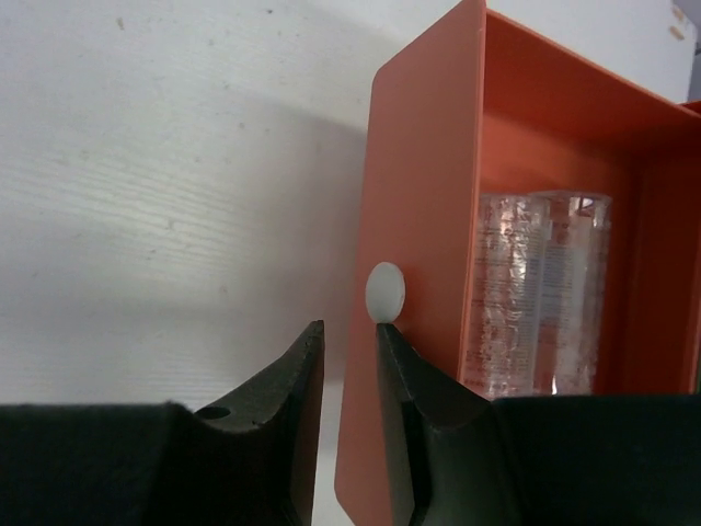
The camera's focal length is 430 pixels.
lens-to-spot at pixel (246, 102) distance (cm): 22
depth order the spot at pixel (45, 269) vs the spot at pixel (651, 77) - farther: spot at pixel (651, 77)
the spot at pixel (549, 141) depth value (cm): 24
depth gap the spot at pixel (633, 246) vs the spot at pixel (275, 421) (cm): 20
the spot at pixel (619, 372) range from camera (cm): 27
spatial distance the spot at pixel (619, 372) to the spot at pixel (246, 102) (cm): 27
